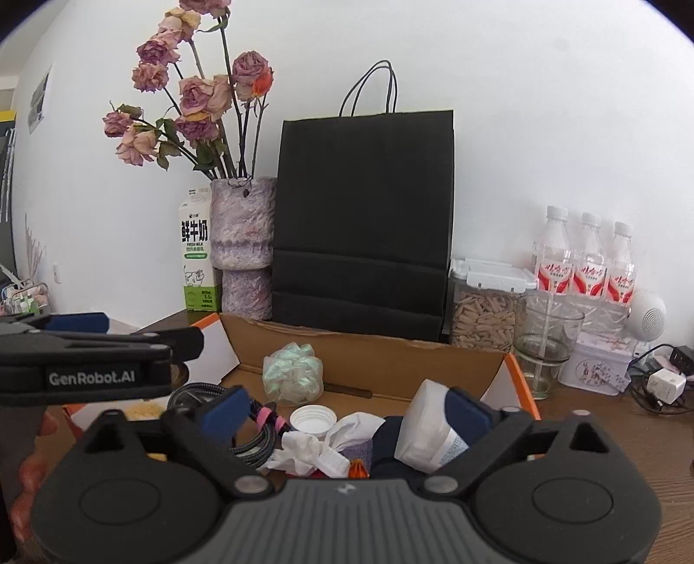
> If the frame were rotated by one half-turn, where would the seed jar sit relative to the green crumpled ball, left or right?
left
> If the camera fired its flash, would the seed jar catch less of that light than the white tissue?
yes
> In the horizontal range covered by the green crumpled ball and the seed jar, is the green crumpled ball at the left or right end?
left
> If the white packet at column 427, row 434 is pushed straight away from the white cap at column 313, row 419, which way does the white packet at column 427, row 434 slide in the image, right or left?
right
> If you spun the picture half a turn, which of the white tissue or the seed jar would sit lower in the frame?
the seed jar
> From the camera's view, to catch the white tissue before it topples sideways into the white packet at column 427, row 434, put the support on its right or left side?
right
